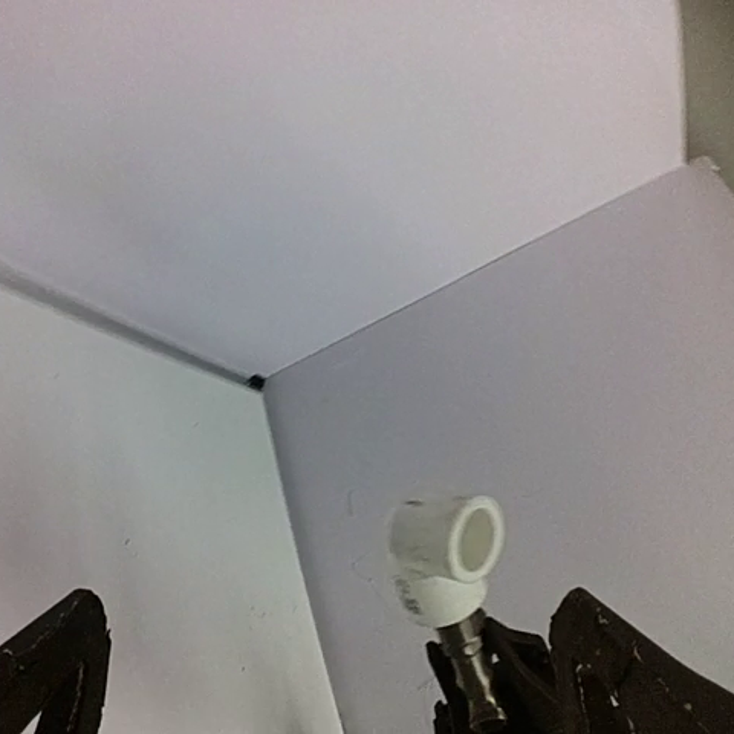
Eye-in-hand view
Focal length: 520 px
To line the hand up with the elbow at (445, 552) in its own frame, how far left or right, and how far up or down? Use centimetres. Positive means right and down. 3.8, 4.7
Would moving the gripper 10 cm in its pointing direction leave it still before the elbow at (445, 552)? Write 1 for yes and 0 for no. 0
